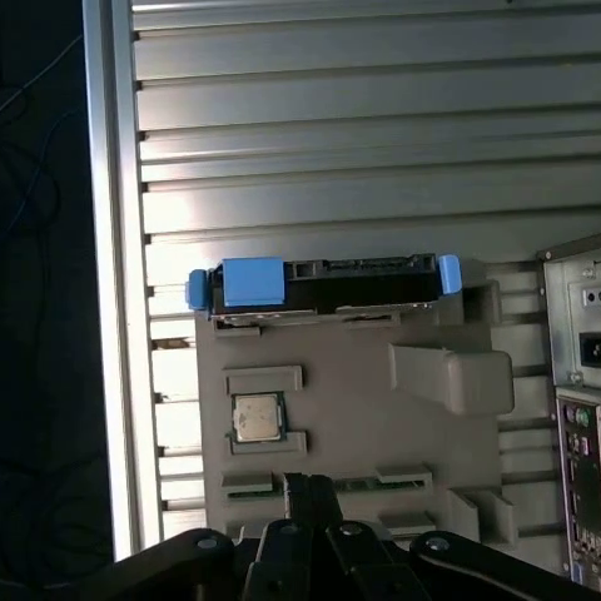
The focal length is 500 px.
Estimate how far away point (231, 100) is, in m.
0.38
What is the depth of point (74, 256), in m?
1.20
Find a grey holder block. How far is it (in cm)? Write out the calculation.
Position in the image: (470, 382)
Edges: (449, 410), (453, 352)
Size in the image = √((453 − 449)² + (410 − 352)²) = 58 px
True size ≈ 2.8 cm
Depth = focal length × true size / size in the image = 500 × 2.8 / 58 = 24.1 cm
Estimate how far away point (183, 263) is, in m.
0.38
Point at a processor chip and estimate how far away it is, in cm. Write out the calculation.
Position in the image: (256, 412)
Edges: (233, 418), (281, 418)
Size in the image = 281 − 233 = 48 px
True size ≈ 3.4 cm
Depth = focal length × true size / size in the image = 500 × 3.4 / 48 = 35.4 cm
